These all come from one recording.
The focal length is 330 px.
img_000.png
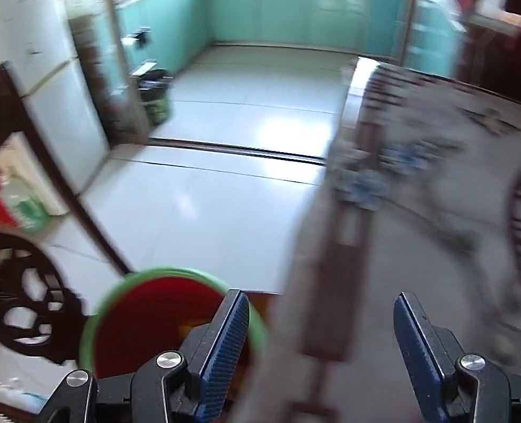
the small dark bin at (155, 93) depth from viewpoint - 1.741 metres.
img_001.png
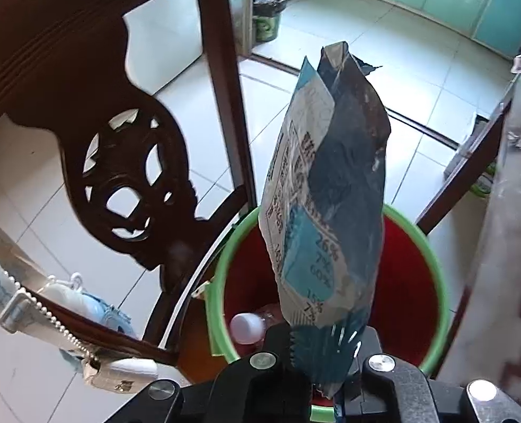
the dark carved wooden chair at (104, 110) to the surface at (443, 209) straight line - 0.984 metres.
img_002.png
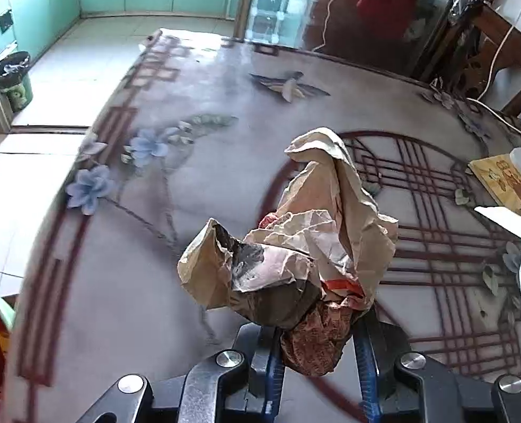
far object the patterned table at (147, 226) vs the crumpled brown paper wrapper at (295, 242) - The patterned table.
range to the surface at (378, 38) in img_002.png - 0.979 metres.
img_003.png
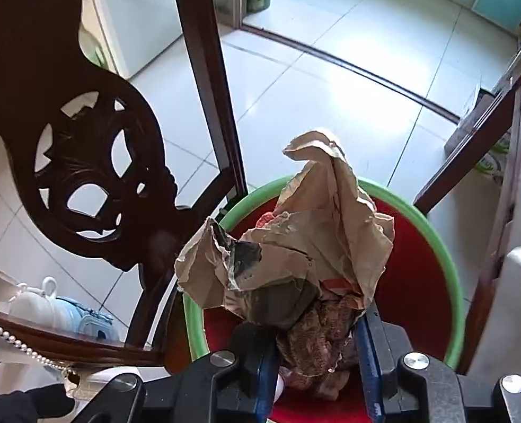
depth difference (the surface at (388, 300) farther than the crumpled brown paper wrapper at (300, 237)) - 0.272 metres.
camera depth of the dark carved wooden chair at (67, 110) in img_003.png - 0.233 metres.
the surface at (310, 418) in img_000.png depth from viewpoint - 0.227 metres.
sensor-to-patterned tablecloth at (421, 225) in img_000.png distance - 0.342 metres.
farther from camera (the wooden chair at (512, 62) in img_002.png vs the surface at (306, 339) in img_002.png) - The wooden chair at (512, 62) in img_002.png.
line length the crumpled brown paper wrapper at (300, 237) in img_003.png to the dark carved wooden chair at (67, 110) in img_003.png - 0.245 metres.
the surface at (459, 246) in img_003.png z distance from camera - 0.977 metres.
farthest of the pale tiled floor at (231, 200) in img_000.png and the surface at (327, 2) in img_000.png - The surface at (327, 2) in img_000.png.
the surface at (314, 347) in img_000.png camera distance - 0.268 metres.
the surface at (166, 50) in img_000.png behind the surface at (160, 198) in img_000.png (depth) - 0.592 metres.
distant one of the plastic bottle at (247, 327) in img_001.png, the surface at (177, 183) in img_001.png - The surface at (177, 183) in img_001.png.
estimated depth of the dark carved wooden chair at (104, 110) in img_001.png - 0.283 metres.
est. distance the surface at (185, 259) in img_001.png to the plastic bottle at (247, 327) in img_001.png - 0.215 metres.
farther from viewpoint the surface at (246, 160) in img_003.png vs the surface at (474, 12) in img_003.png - The surface at (474, 12) in img_003.png.
